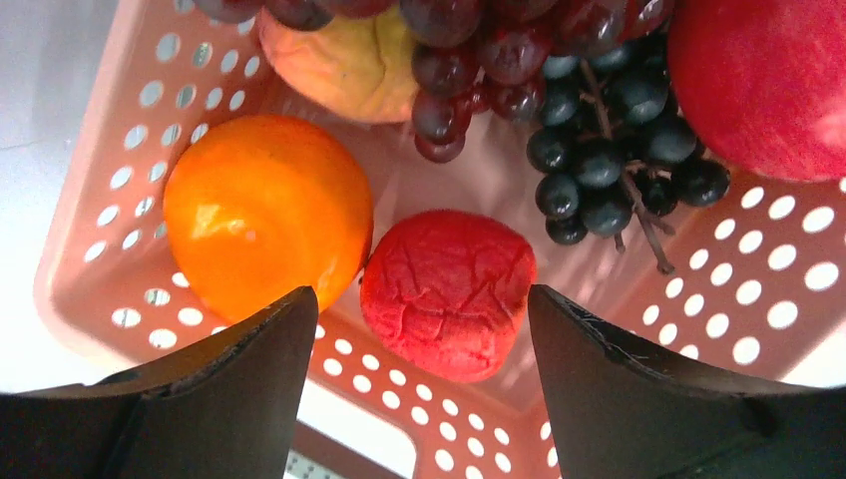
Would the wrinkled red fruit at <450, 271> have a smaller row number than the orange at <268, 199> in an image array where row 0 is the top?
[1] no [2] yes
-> [1]
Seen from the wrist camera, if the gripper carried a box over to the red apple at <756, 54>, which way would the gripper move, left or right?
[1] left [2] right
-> [2]
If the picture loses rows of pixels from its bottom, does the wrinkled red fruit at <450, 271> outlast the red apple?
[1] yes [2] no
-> [2]
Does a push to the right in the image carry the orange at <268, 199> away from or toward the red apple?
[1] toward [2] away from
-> [1]
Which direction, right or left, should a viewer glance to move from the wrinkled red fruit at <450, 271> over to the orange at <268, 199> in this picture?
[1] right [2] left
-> [2]
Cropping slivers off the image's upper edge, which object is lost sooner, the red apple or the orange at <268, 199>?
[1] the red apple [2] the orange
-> [1]
